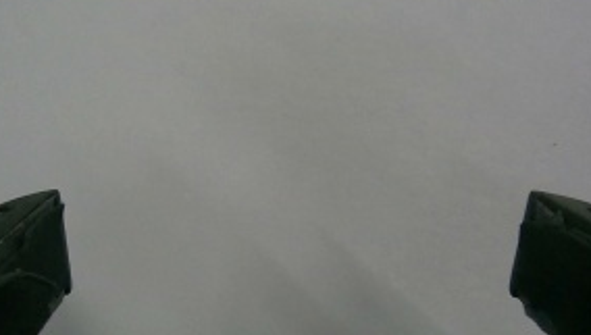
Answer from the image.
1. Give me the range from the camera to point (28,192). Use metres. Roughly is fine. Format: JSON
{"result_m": 0.15}
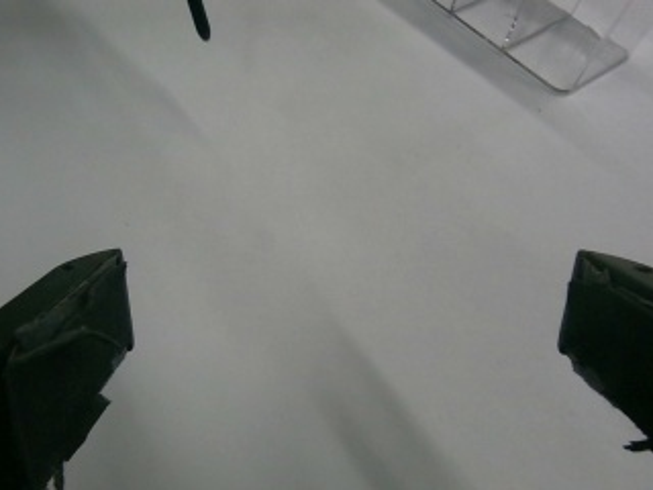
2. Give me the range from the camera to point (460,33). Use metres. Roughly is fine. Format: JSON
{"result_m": 0.26}
